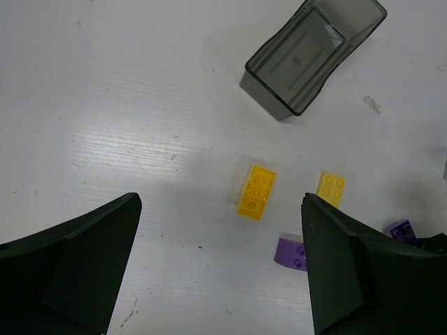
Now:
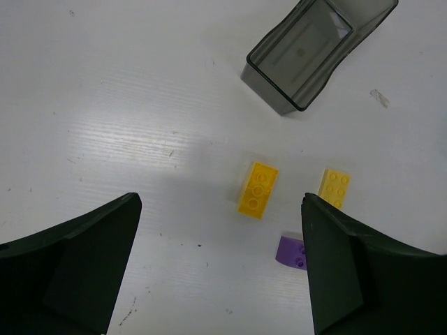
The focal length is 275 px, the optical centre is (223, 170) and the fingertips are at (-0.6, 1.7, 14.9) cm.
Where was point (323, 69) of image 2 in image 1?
[318, 76]
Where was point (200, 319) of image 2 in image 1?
[200, 321]
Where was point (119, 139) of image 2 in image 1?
[122, 144]
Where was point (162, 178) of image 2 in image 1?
[164, 181]
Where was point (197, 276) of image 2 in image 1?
[197, 277]
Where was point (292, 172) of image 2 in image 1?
[289, 175]
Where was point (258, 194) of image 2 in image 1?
[256, 196]
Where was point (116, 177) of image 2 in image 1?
[119, 180]
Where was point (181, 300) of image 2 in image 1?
[182, 301]
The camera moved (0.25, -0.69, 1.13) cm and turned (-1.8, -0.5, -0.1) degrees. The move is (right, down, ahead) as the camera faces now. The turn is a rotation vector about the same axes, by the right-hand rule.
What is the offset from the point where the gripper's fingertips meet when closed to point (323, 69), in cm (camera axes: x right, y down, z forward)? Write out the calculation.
In image 1: (318, 76)
Lens distortion: small
With the camera's turn undone = (318, 76) rotated by (1.8, 0.5, 0.1) degrees = (322, 66)
Disparity in y = 66 - 69 = -3 px, too small to triangulate
Depth by eye ~ 33.5 cm
Right of the camera = (x - centre x) * depth / focal length = (323 - 223) * 33.5 / 275 = 12.2 cm
Down from the camera = (y - centre y) * depth / focal length = (69 - 170) * 33.5 / 275 = -12.3 cm
Offset = (right, down, depth) - fingertips = (12.2, -12.3, 33.5) - (-0.6, 1.7, 14.9) = (12.8, -14.0, 18.6) cm
Would closing now pinch that exact spot? no
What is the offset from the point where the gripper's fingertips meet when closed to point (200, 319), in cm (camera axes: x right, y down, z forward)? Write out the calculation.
In image 1: (200, 321)
Lens distortion: small
With the camera's turn undone = (200, 321) rotated by (1.8, 0.5, 0.1) degrees = (203, 310)
Disparity in y = 310 - 319 = -9 px, too small to triangulate
Depth by eye ~ 34.3 cm
Right of the camera ~ -2.9 cm
Down from the camera ~ 18.9 cm
Offset = (right, down, depth) - fingertips = (-2.9, 18.9, 34.3) - (-0.6, 1.7, 14.9) = (-2.3, 17.2, 19.4) cm
Would closing now pinch that exact spot? no
